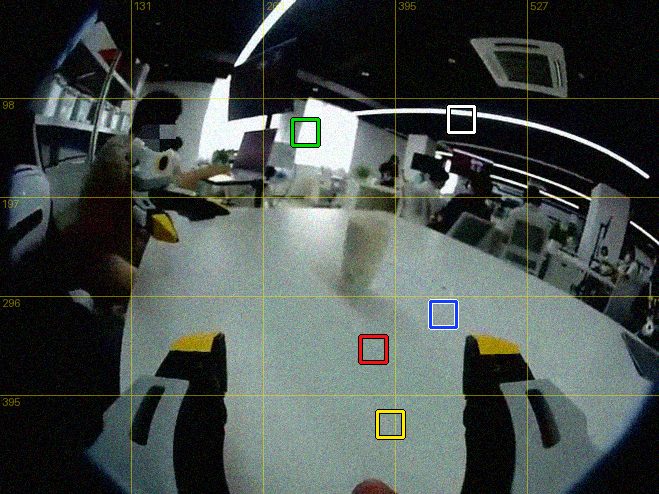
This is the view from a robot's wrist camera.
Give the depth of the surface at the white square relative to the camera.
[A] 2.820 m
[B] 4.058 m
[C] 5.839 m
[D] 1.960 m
B

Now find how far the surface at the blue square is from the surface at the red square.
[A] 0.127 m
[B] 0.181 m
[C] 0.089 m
B

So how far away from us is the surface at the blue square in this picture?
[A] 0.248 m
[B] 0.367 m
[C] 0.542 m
B

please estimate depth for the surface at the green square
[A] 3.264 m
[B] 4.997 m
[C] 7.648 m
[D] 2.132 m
B

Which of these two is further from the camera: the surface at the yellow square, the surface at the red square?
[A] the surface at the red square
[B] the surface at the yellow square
A

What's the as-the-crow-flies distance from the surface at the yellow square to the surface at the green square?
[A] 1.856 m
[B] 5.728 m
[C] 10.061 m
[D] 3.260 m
B

